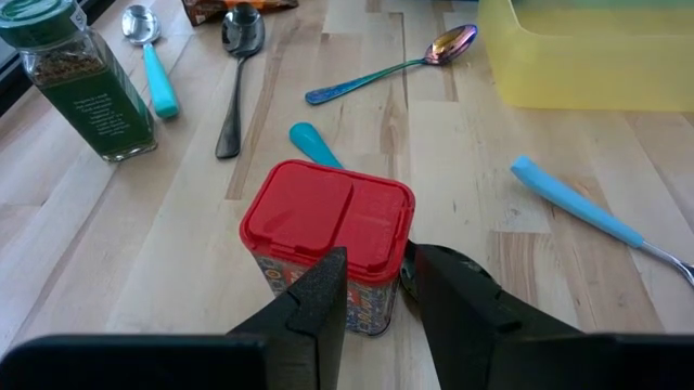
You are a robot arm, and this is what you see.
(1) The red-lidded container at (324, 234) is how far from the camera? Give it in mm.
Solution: 134
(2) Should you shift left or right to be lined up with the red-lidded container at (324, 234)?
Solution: left
